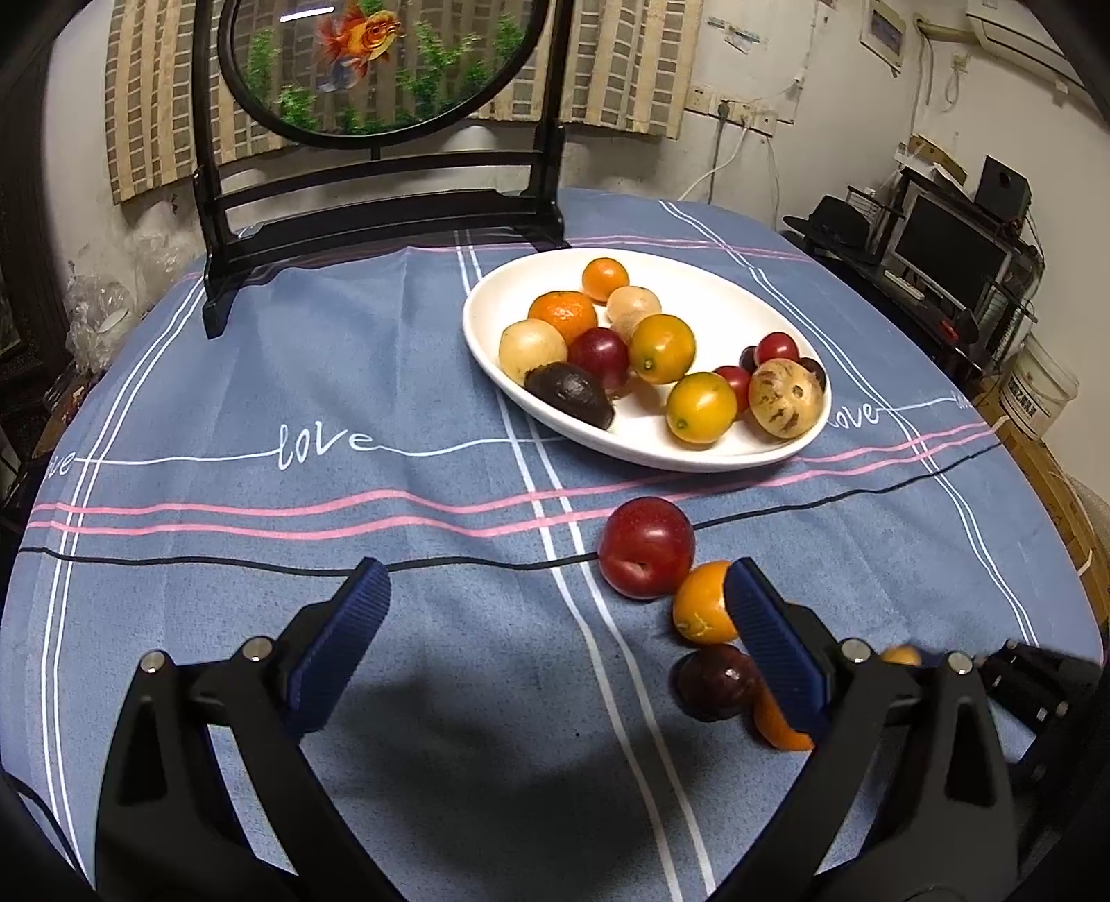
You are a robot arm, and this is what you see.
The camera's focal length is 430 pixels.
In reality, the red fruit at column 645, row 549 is 4 cm wide.
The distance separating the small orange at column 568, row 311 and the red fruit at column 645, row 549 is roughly 16 cm.
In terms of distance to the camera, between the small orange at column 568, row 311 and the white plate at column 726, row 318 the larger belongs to the white plate.
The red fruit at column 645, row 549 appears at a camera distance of 16 cm.
